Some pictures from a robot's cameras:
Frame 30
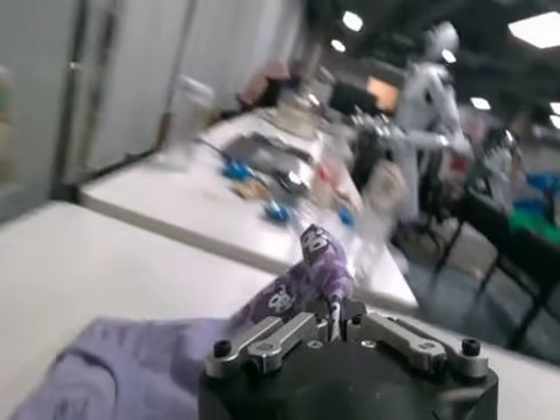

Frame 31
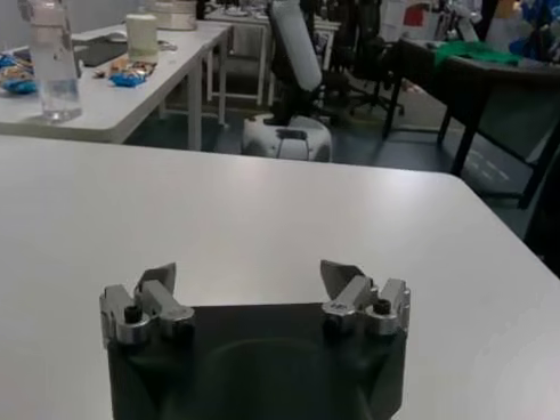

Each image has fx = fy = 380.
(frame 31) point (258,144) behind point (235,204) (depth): 70.1 inches
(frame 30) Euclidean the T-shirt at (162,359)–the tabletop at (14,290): 6.6 inches
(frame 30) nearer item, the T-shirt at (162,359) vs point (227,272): the T-shirt at (162,359)
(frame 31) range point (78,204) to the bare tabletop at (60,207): 0.7 inches
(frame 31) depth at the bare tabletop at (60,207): 16.9 inches
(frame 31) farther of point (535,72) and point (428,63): point (428,63)
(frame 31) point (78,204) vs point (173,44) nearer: point (78,204)
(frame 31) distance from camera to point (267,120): 95.6 inches
